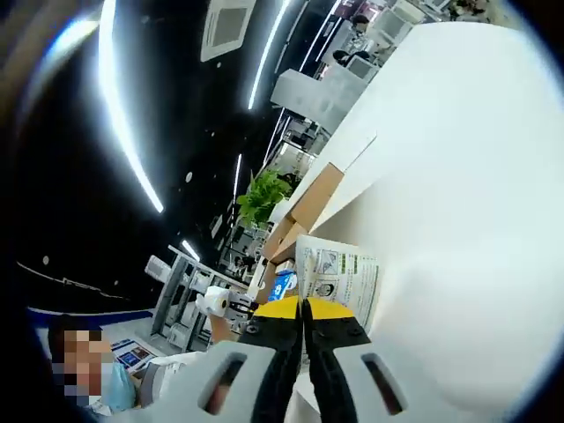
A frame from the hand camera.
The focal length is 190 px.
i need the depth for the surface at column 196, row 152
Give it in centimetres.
278.0 centimetres.

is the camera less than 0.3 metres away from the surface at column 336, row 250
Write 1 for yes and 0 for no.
1

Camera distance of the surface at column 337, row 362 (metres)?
Maybe 0.048 metres.

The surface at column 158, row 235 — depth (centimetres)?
260.1 centimetres or so.

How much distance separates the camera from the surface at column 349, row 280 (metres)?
0.127 metres.

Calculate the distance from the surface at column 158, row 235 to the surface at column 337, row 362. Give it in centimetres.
Roughly 357.7 centimetres in a straight line.

